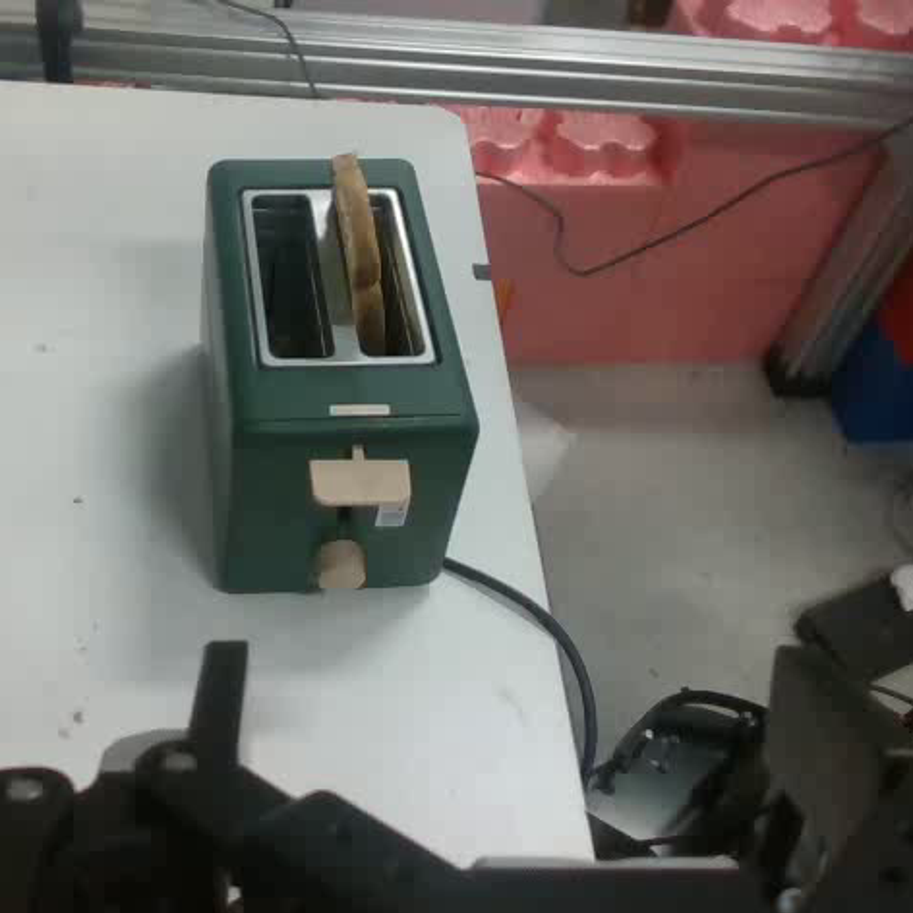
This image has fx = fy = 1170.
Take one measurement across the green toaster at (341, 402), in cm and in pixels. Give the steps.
True size ≈ 26.5 cm
Edges: (328, 161), (351, 586)
Size in pixels = √((351 − 328)² + (586 − 161)²) = 426 px
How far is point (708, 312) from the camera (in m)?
1.65
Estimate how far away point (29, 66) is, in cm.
109.1
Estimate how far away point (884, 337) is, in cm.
156.2
